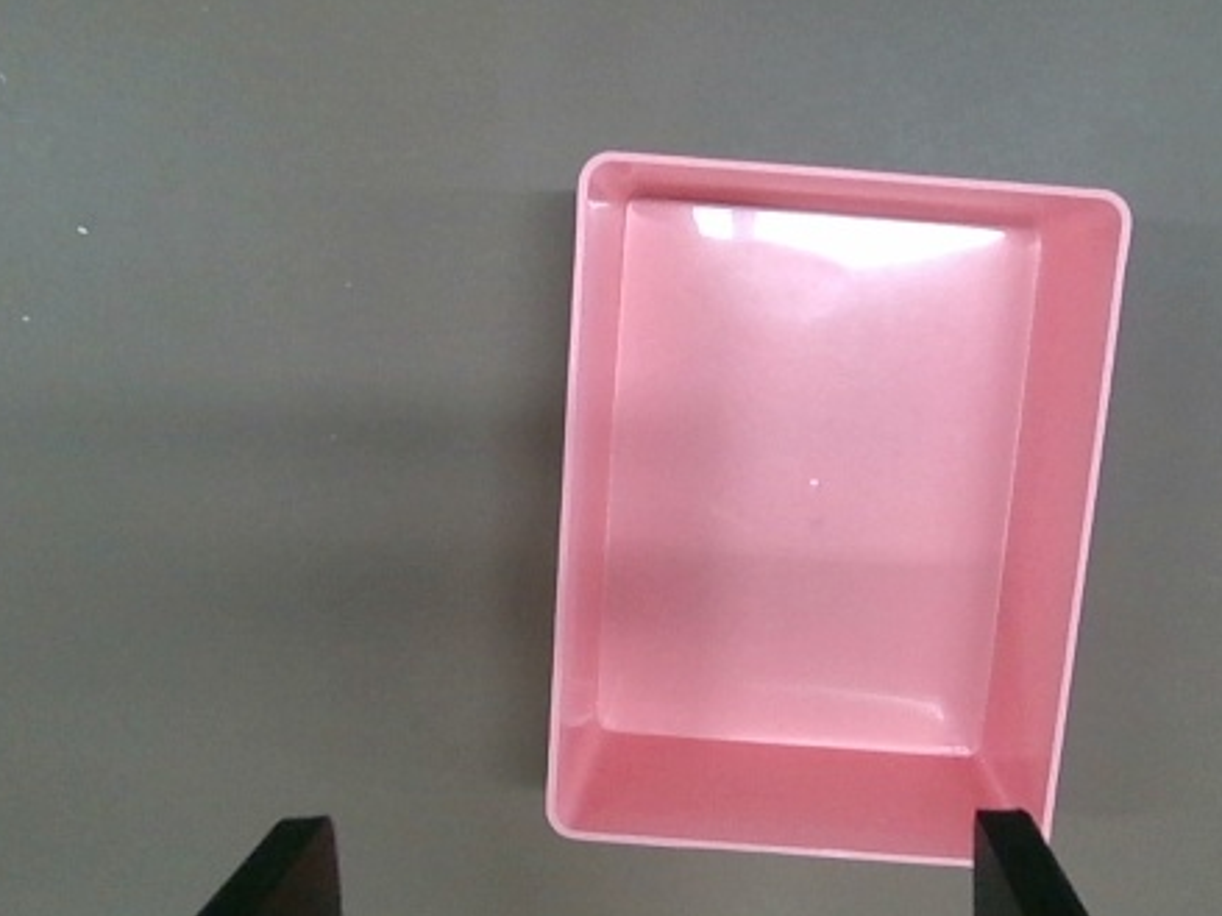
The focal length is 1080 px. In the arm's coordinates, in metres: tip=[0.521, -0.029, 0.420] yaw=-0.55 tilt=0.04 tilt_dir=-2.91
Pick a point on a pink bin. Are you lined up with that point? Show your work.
Pink bin: at (842, 371)
Where the gripper would land: (723, 434)
Error right in the image ≈ 0.063 m
Error up in the image ≈ 0.033 m
Image right, in the arm's axes = (cos(yaw), sin(yaw)) = (cos(-0.55), sin(-0.55)) = (0.853, -0.523)
Image up, in the arm's axes = (-sin(yaw), cos(yaw)) = (0.523, 0.853)
Move = error right · image right + error up · image up = 0.063 · (0.853, -0.523) + 0.033 · (0.523, 0.853) = (0.071, -0.005) m
Target = tip + move = (0.521, -0.029) + (0.071, -0.005) = (0.592, -0.034) m
Length of the move = √(0.071² + (-0.005)²) = 0.071 m
Lined up (within 0.02 m)? 0.071 ≥ 0.02, so no
